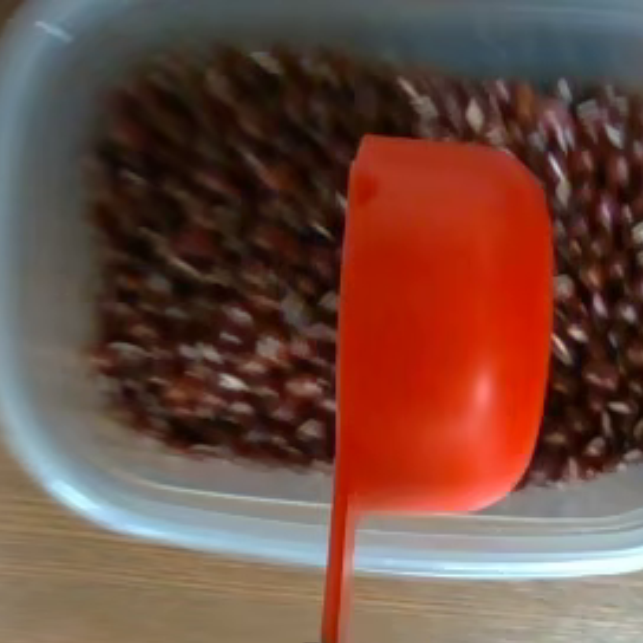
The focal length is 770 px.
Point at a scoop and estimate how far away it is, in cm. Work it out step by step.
Location: (445, 291)
Opposite edges: (337, 397), (542, 409)
Size in the image = sqrt((542 - 337)^2 + (409 - 397)^2) = 205 px
True size ≈ 2.8 cm
Distance from the camera = focal length * true size / size in the image = 770 * 2.8 / 205 = 10.5 cm
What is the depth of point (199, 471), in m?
0.176
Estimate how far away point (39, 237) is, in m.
0.157
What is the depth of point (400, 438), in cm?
9.8
